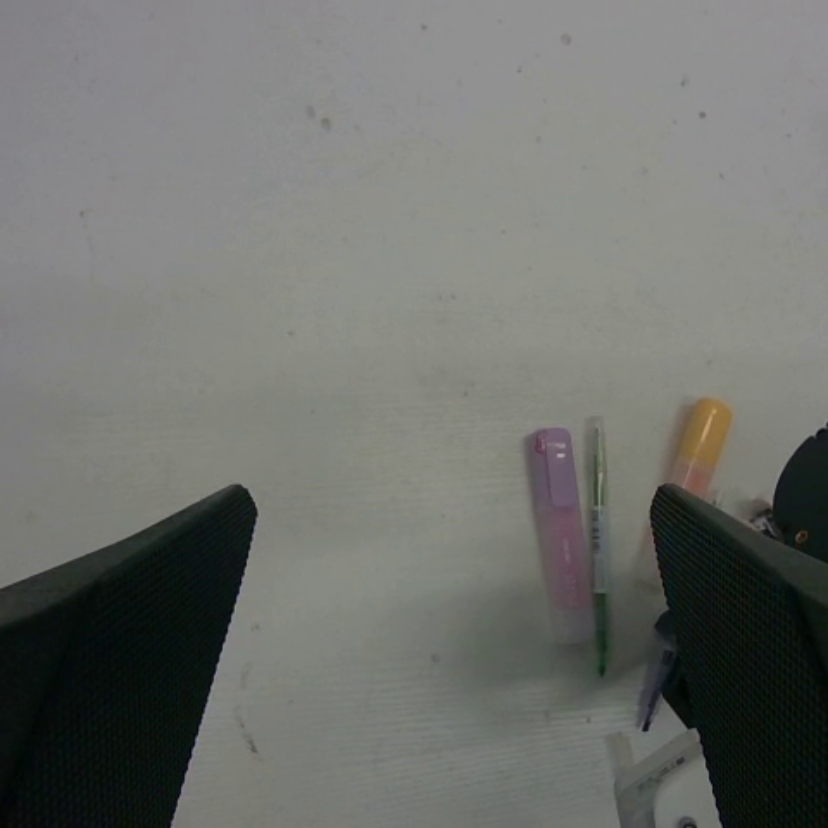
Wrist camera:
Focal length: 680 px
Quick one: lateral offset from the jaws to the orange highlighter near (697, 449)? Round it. right 5 in
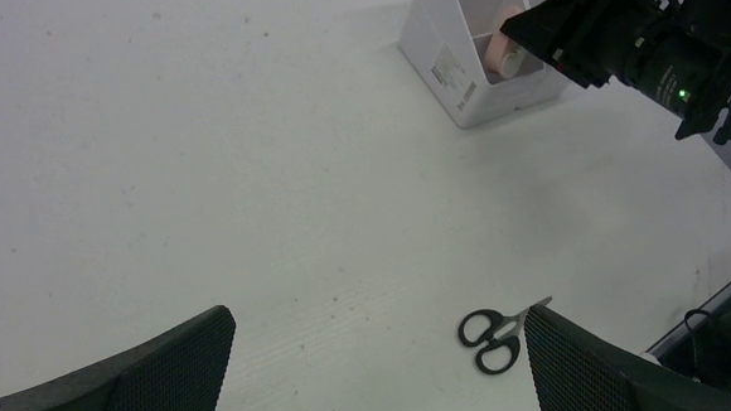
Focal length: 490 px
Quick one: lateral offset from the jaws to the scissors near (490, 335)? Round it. right 4 in
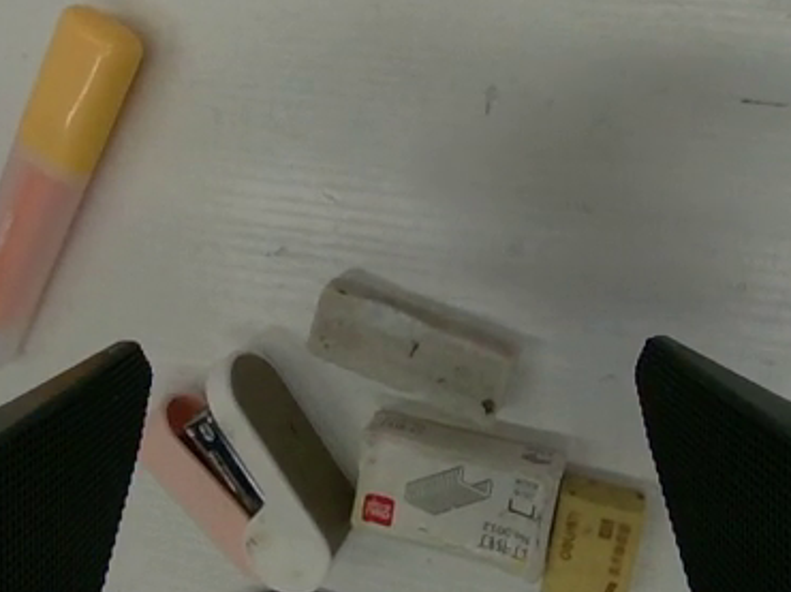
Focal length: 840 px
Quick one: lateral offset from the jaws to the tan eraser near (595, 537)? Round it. right 2 in
